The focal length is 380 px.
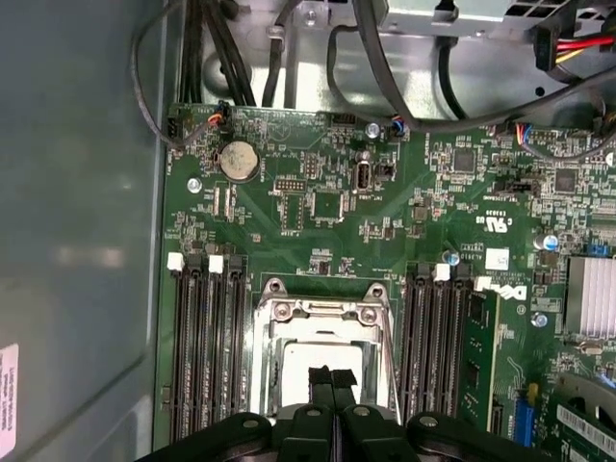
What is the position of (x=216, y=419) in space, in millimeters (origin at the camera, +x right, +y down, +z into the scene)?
(-50, 100, 206)

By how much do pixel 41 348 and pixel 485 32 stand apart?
18.1cm

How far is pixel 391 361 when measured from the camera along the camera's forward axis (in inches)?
8.13

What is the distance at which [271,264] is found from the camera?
0.207m

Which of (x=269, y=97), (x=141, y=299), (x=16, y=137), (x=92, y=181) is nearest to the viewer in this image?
(x=16, y=137)

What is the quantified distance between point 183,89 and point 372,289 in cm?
15.5

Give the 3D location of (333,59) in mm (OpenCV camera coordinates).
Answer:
(15, -102, 219)

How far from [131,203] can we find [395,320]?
0.146 metres

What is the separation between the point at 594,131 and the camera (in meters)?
0.206

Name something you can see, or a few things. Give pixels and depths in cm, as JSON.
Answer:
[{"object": "glossy green motherboard", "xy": [385, 220], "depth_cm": 20.8}, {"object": "thin silvery cpu cover", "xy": [318, 310], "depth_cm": 20.3}]

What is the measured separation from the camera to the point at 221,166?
0.655ft

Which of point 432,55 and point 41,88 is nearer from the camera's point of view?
point 41,88

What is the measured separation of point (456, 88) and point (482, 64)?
0.071ft

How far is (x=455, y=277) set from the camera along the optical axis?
0.193 m

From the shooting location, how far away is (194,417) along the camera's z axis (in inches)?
8.10

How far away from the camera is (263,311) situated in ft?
0.671

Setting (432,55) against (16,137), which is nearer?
(16,137)

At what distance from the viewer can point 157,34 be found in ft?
0.611
